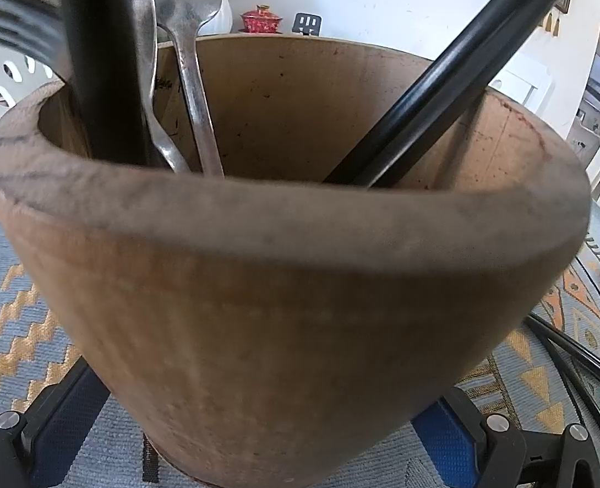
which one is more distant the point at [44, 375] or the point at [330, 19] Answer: point at [330, 19]
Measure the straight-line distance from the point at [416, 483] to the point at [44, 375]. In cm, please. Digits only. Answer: 16.5
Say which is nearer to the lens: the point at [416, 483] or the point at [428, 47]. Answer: point at [416, 483]
